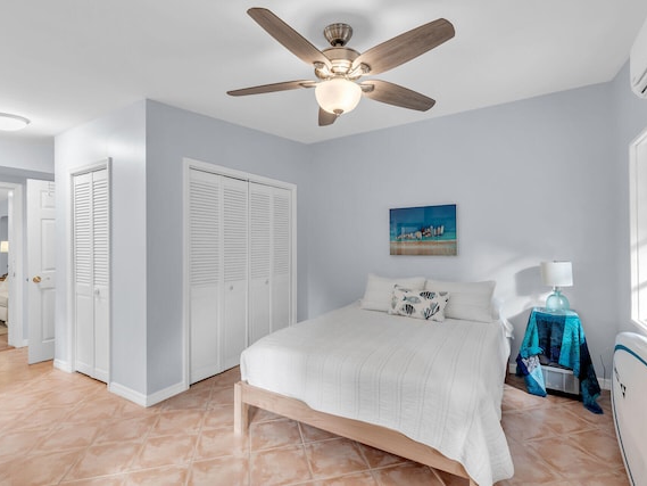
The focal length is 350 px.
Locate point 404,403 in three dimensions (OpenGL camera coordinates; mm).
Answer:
(421, -833, -1794)

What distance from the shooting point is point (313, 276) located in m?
4.55

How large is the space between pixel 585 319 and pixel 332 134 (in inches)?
124

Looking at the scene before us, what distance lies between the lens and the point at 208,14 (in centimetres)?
190

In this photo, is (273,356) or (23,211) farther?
(23,211)

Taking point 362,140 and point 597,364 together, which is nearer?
point 597,364

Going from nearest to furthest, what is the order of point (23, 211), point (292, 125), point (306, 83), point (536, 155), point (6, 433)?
point (306, 83), point (6, 433), point (536, 155), point (292, 125), point (23, 211)

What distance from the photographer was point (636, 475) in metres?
1.66

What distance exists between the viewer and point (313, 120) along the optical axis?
11.9ft

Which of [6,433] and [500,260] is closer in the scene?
[6,433]

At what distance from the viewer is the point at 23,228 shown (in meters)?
4.46

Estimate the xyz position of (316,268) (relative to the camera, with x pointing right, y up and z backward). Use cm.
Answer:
(-8, -32, -452)

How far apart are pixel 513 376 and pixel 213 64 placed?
3.64 meters

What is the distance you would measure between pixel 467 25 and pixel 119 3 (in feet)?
6.21

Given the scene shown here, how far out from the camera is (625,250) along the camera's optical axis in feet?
8.54

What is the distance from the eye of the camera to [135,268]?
295 centimetres

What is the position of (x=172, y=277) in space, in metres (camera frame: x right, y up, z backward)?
(-1.32, -0.30, -3.08)

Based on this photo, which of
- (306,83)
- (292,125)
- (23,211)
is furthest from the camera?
(23,211)

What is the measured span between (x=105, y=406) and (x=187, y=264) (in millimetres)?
1294

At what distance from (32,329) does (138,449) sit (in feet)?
8.70

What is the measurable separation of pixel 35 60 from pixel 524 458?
4.01 m

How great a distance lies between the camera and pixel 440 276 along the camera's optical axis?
11.8 ft

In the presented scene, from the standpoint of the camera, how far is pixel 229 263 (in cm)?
363
